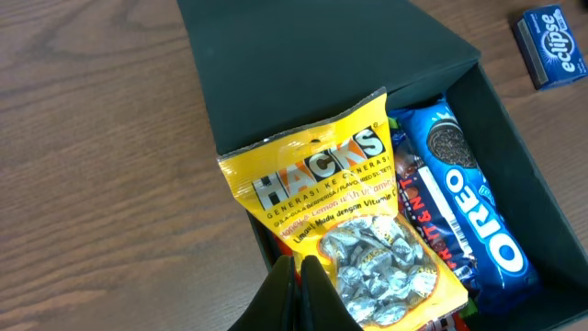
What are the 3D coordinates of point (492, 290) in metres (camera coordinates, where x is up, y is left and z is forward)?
(-0.093, -0.148, 0.222)

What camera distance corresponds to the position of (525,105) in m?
0.294

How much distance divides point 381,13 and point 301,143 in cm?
15.7

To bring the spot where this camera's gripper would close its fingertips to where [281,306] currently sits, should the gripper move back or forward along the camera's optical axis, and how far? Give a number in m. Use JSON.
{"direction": "back", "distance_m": 0.033}

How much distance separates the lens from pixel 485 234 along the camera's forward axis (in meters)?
0.224

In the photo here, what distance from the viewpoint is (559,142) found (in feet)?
0.939

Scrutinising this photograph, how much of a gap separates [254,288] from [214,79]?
180 mm

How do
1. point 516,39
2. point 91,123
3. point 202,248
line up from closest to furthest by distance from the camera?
point 202,248
point 91,123
point 516,39

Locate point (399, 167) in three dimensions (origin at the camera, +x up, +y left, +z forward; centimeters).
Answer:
(-0.1, -8.3, 24.0)

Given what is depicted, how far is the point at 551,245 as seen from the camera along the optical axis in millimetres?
207

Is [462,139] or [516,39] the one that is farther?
[516,39]

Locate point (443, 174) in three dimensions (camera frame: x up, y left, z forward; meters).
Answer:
(-0.006, -0.117, 0.236)

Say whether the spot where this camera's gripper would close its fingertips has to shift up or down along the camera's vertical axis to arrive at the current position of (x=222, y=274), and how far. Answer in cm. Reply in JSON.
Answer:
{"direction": "down", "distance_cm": 6.1}

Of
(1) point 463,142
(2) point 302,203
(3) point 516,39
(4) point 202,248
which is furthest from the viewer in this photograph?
(3) point 516,39

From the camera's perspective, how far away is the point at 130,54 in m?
0.300

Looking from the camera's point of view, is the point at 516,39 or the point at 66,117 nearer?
the point at 66,117

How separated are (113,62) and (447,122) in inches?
12.61

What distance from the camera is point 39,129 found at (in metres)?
0.284

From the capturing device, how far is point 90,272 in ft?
0.848

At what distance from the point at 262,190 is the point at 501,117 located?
0.177 m

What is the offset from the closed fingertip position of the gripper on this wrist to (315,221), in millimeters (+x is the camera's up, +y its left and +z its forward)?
(-1, -13, 92)

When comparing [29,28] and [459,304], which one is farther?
[29,28]

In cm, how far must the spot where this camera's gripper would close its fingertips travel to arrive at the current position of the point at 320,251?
9.8

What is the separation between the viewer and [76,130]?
0.284m

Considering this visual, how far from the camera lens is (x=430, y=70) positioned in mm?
213

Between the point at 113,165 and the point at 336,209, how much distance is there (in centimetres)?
21.7

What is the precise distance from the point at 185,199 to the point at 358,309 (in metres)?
0.177
